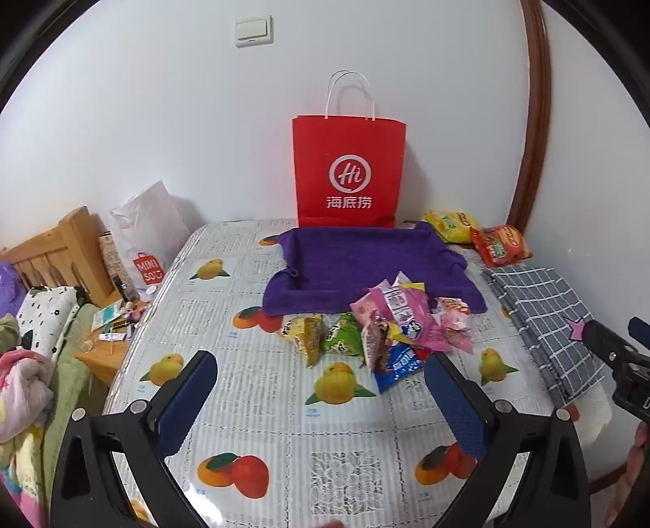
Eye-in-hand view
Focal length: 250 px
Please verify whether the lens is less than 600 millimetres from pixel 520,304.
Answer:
yep
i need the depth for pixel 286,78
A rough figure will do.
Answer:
429 millimetres
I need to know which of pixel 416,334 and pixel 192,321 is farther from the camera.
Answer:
pixel 192,321
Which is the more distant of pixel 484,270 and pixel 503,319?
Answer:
pixel 484,270
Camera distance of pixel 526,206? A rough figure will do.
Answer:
579 millimetres
